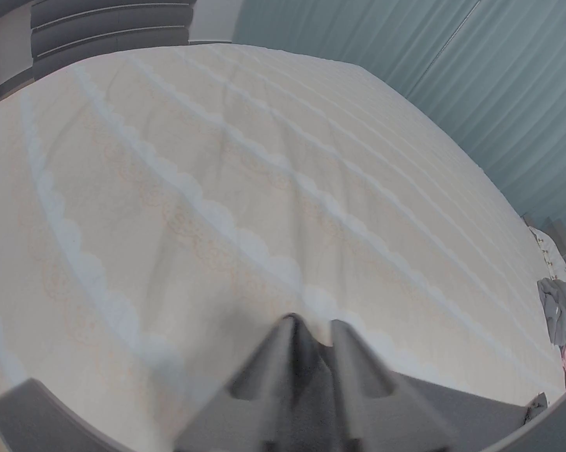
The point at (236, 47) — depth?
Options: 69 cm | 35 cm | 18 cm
35 cm
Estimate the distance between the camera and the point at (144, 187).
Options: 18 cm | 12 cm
12 cm
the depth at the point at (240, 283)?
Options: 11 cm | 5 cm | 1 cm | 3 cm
11 cm
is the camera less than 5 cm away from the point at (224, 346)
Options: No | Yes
No
